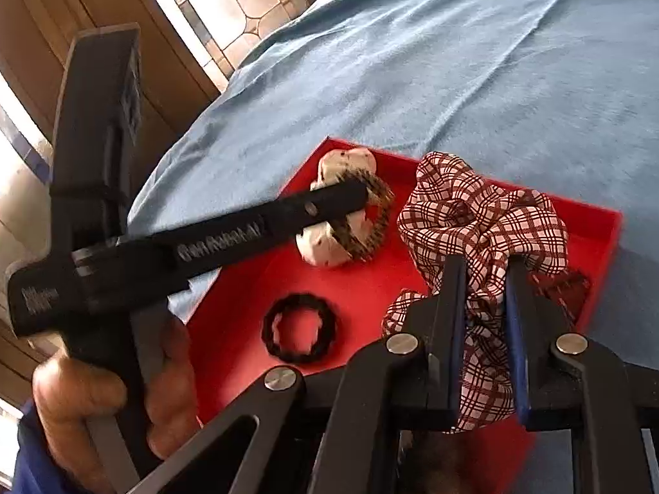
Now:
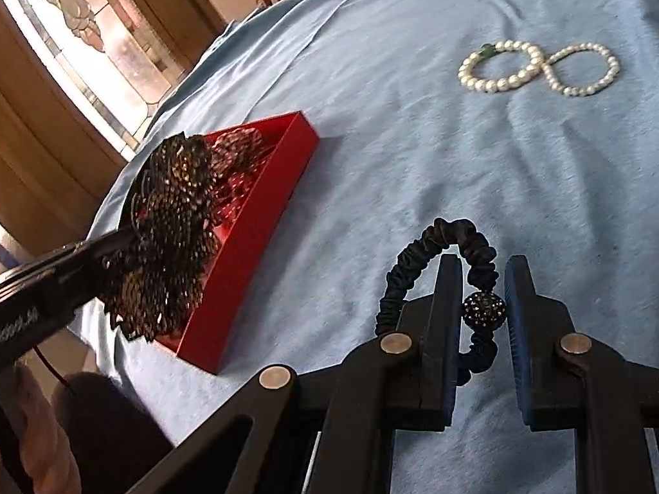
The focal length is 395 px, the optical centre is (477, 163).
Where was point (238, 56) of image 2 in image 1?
[397, 1]
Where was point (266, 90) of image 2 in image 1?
[475, 88]
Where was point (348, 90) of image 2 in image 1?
[651, 166]
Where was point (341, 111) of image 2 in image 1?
[648, 205]
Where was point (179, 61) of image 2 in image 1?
out of view
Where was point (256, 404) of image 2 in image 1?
on the gripper
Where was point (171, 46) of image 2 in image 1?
out of view
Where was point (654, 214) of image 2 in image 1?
out of view
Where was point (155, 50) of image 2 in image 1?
out of view
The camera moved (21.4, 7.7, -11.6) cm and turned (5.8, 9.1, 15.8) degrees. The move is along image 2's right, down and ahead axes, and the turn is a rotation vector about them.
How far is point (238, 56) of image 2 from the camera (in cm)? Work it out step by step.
Same point in image 1: (397, 1)
Lens distortion: too large to triangulate
Depth by eye ≈ 65.9 cm
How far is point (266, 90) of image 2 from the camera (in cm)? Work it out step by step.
Same point in image 1: (475, 88)
Lens distortion: too large to triangulate
Depth by eye ≈ 47.7 cm
